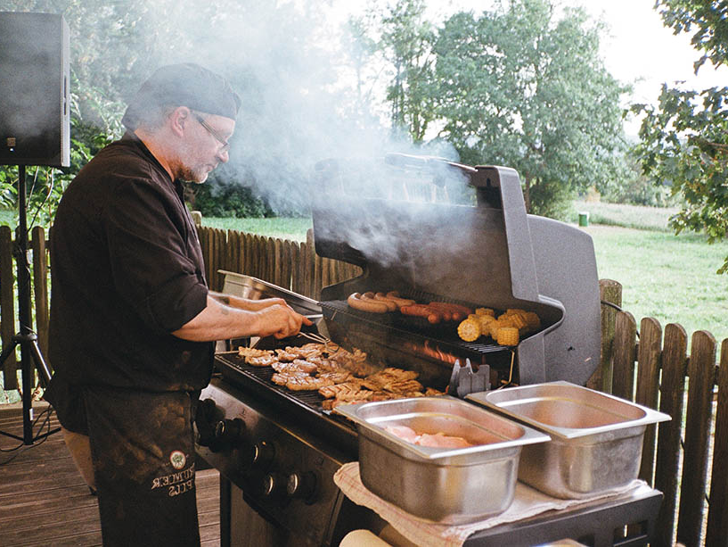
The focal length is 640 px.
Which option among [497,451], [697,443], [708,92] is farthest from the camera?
[708,92]

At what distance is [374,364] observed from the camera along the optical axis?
262 centimetres

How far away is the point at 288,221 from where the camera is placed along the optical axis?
1501cm

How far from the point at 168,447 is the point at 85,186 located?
95 centimetres

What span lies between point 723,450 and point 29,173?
8008mm

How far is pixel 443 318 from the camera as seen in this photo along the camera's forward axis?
2477 mm

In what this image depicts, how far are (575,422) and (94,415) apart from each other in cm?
161

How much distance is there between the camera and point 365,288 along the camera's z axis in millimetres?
3078

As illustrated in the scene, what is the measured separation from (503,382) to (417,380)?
0.37 meters

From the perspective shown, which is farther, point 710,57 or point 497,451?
point 710,57

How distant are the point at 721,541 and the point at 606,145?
37.8ft

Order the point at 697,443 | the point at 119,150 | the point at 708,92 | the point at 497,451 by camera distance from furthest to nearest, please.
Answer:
1. the point at 708,92
2. the point at 697,443
3. the point at 119,150
4. the point at 497,451

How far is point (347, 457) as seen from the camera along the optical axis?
1927mm

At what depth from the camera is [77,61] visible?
391 inches

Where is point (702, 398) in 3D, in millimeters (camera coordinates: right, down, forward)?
(1472, 542, 2762)

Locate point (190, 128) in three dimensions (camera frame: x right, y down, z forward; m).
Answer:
(-0.62, -0.52, 2.28)

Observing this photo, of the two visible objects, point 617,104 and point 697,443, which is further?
point 617,104

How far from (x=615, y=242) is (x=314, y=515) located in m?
11.7

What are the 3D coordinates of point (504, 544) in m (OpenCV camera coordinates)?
(0.33, 0.63, 1.47)

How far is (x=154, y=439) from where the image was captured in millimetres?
2238

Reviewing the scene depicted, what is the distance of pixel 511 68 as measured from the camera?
42.3ft

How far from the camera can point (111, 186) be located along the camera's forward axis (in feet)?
6.75

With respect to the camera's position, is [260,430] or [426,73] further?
[426,73]
